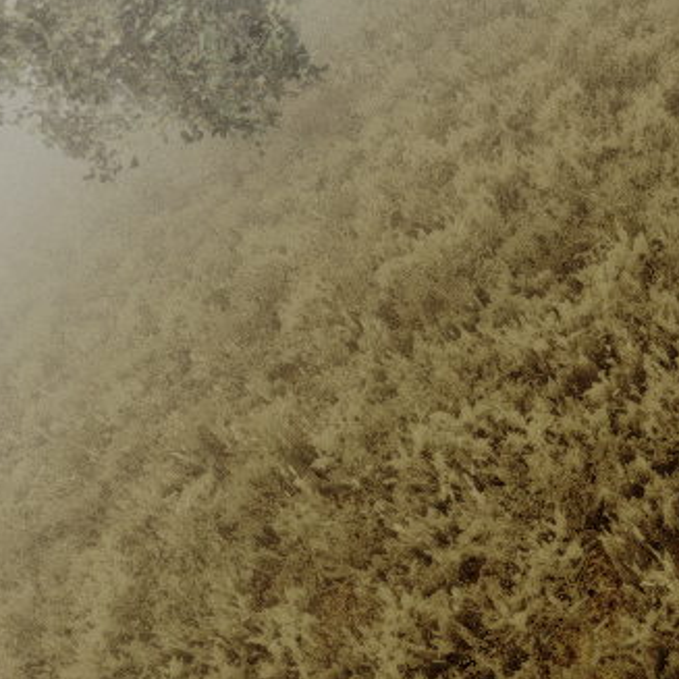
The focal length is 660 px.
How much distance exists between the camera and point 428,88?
9.24 meters

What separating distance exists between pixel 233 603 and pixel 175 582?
16.2 inches

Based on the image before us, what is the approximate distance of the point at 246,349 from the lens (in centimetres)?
671

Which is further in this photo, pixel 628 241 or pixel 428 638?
pixel 628 241

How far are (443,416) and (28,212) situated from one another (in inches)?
987

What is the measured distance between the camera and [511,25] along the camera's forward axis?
27.7 ft

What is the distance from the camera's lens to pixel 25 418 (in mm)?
9316

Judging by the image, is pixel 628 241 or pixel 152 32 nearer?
pixel 628 241

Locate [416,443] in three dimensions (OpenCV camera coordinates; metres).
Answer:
(0.49, 0.64, 4.00)

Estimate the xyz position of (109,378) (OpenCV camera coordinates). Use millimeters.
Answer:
(-2553, 470, 8003)

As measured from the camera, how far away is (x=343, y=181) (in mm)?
9386

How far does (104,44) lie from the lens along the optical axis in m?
9.36

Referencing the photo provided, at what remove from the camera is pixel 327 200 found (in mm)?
8563

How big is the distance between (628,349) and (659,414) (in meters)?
0.56

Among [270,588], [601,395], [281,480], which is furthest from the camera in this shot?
[281,480]

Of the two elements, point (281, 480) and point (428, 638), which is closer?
point (428, 638)

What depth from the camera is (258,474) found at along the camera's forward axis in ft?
16.1

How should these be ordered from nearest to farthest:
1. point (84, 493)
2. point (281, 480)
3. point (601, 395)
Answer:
point (601, 395) < point (281, 480) < point (84, 493)

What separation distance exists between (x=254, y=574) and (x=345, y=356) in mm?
2032

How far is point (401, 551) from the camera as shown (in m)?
3.96

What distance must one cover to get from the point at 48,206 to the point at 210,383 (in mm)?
18480

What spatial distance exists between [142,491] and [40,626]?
1.30 metres

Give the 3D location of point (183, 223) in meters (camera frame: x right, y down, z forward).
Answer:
(-2.40, -1.83, 11.18)
